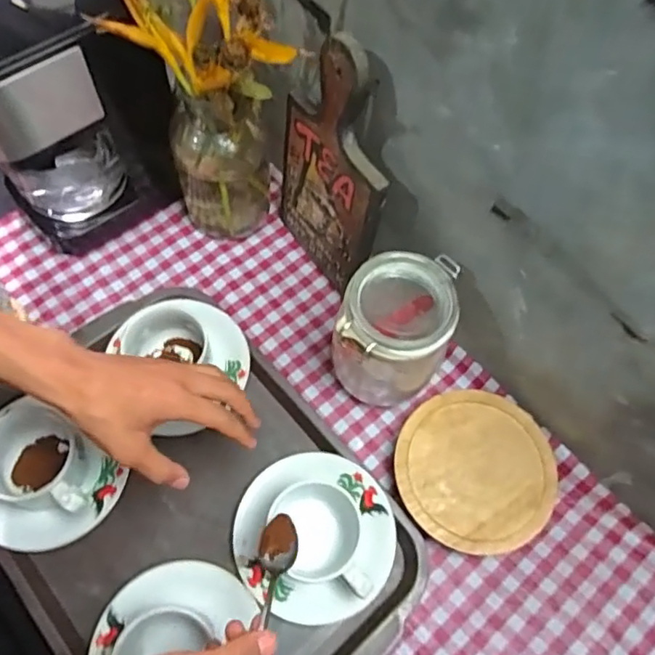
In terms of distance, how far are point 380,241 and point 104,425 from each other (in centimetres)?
30.1

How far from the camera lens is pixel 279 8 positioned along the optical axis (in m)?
0.510

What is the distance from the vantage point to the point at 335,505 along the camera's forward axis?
0.539 m

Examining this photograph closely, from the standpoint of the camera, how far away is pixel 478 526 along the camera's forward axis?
52.1 cm

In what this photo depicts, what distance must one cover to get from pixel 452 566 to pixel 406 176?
14.42 inches

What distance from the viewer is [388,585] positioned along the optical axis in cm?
52.1

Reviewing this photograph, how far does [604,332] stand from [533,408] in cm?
15.6

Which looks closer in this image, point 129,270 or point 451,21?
point 451,21

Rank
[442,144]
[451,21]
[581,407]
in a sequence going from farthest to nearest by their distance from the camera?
[581,407] → [442,144] → [451,21]

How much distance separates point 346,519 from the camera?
532mm

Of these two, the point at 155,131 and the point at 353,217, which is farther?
the point at 155,131

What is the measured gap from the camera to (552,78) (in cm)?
34.3

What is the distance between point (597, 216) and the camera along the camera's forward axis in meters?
0.373

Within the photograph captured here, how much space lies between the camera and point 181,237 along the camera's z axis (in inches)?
26.57

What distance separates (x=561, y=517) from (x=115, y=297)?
1.710 feet

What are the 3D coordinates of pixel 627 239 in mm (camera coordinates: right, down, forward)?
(192, -56, 364)

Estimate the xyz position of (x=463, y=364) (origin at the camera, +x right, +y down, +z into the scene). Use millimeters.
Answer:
(148, 40, 618)

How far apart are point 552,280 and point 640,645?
12.76 inches

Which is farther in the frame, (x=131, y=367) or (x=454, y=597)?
(x=454, y=597)

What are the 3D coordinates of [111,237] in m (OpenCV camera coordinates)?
(-0.254, -0.106, 0.668)

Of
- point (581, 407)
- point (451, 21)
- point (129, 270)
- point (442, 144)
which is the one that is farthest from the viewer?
point (129, 270)

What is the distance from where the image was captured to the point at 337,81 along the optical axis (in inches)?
17.72

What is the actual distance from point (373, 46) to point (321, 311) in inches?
11.39
